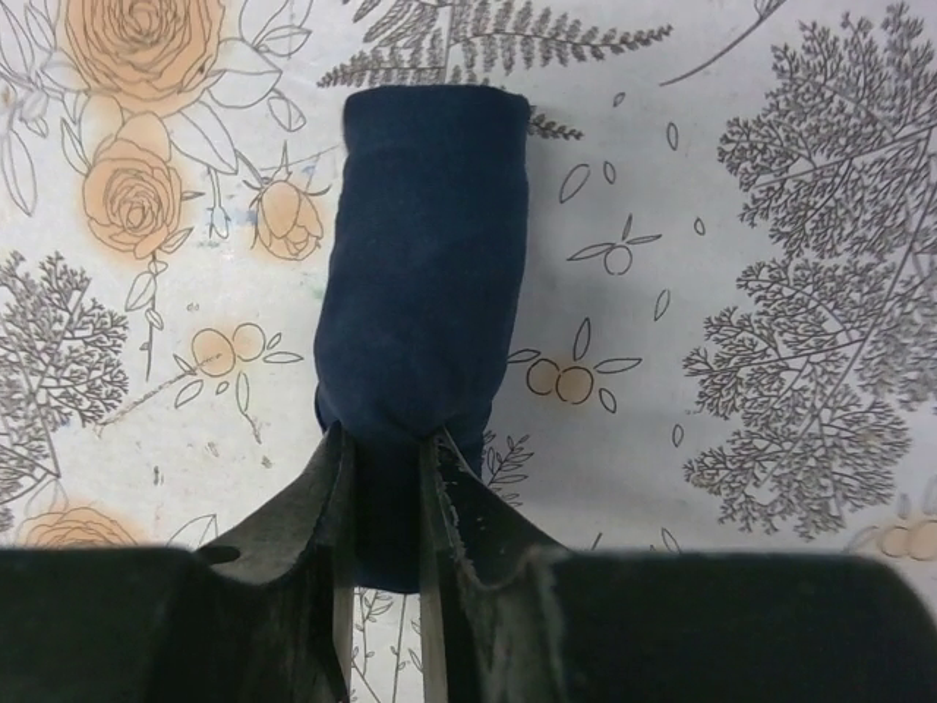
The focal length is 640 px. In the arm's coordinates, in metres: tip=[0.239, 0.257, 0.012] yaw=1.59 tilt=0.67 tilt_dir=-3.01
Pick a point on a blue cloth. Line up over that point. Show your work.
Blue cloth: at (431, 220)
Spot straight below the gripper: (394, 419)
Error right in the picture ≈ 0.011 m
Error up in the picture ≈ 0.049 m
Picture right, in the arm's axes = (cos(yaw), sin(yaw)) = (cos(1.59), sin(1.59)) = (-0.019, 1.000)
Picture up, in the arm's axes = (-sin(yaw), cos(yaw)) = (-1.000, -0.019)
Move = error right × picture right + error up × picture up = 0.011 × (-0.019, 1.000) + 0.049 × (-1.000, -0.019) = (-0.049, 0.010) m
Goal = tip + move = (0.239, 0.257) + (-0.049, 0.010) = (0.190, 0.267) m
Length of the move = √((-0.049)² + 0.010²) = 0.050 m
Lined up to begin with (within 0.02 m)? 0.050 ≥ 0.02, so no
